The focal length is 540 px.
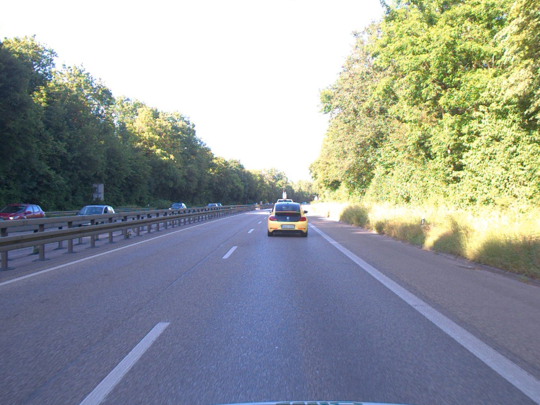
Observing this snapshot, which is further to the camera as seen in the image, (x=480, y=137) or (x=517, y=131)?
(x=480, y=137)

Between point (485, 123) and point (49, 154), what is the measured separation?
44.3 meters

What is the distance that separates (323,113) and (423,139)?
116ft

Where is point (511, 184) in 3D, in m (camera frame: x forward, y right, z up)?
(20.34, 9.18, 0.67)

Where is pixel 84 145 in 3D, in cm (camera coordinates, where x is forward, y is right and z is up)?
(6155, -2064, 606)

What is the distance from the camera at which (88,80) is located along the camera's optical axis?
6384 centimetres

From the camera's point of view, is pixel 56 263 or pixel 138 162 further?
pixel 138 162

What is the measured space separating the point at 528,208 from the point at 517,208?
0.66 m

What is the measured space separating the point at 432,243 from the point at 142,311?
517 inches

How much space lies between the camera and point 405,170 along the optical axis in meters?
36.0

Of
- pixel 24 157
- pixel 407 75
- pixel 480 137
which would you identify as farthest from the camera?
pixel 24 157

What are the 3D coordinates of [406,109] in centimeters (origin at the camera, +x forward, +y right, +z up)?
(3050, 775, 502)

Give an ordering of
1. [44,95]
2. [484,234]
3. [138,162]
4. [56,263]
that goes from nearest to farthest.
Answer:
[56,263], [484,234], [44,95], [138,162]

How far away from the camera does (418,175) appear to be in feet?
107

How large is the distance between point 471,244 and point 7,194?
133 feet

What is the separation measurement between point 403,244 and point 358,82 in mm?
34520

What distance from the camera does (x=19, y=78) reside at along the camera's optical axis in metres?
38.4

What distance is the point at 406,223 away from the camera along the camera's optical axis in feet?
78.4

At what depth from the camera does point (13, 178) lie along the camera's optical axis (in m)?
47.2

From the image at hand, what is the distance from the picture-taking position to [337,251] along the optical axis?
17.2 metres

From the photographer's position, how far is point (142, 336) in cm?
631

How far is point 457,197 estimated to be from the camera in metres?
25.5

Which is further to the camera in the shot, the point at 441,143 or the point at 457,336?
the point at 441,143
